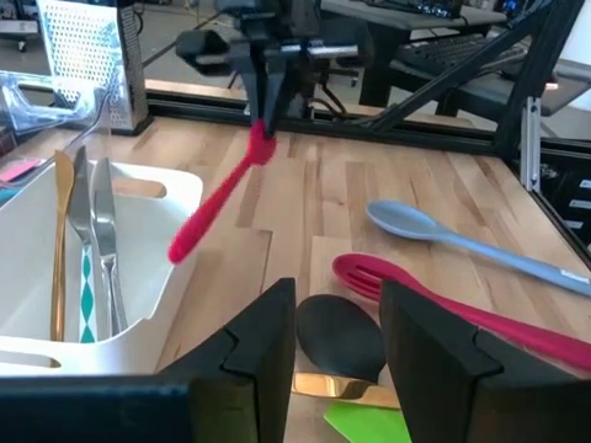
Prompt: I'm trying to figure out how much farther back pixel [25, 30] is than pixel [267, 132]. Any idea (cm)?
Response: 301.7cm.

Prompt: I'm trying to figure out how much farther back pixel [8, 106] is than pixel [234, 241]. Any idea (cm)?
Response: 7.7cm.

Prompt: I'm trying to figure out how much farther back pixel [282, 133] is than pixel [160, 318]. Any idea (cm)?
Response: 38.0cm.

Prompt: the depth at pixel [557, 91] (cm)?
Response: 83.5cm.

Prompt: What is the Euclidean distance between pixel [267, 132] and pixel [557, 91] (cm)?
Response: 76.6cm.

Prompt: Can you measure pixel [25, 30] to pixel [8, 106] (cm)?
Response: 377.7cm.

